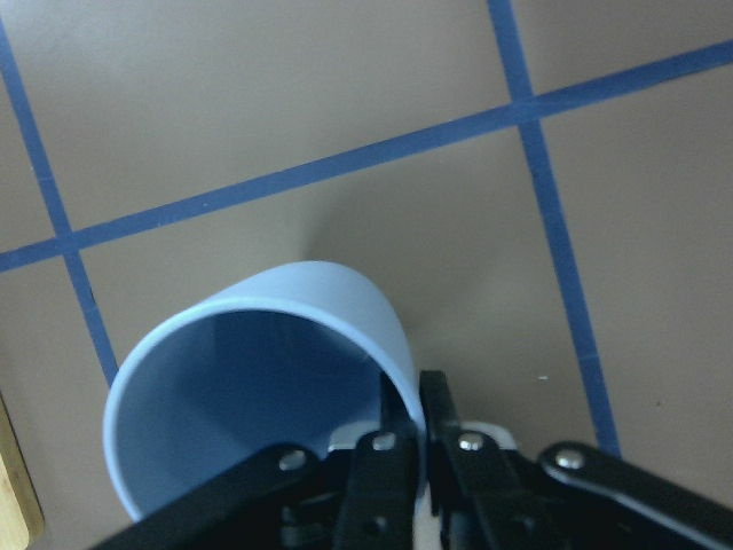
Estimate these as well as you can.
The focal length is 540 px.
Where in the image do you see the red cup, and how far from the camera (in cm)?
I can't answer that: there isn't a red cup in the photo.

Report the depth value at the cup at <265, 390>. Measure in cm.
approx. 21.1 centimetres

